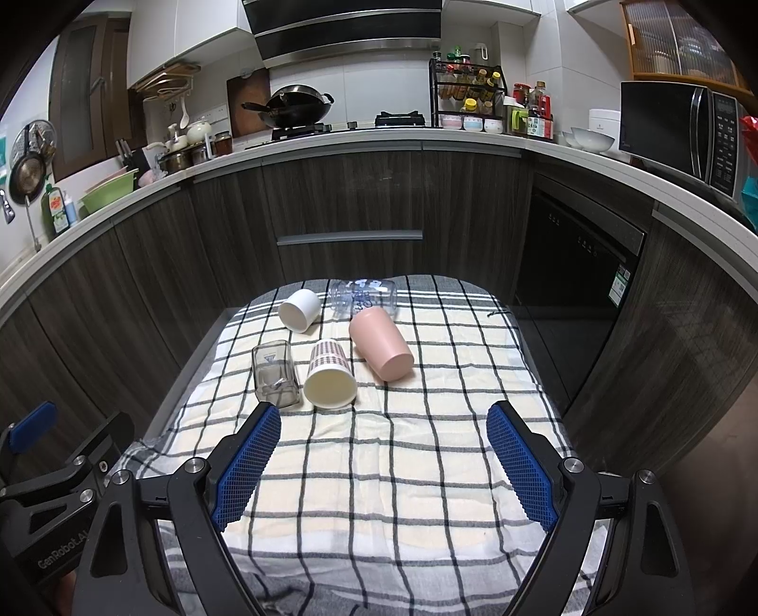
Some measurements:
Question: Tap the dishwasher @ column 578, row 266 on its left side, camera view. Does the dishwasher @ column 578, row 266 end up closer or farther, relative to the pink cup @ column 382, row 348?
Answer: Farther

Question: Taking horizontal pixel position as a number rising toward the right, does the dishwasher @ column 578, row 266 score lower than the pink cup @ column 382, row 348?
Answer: No

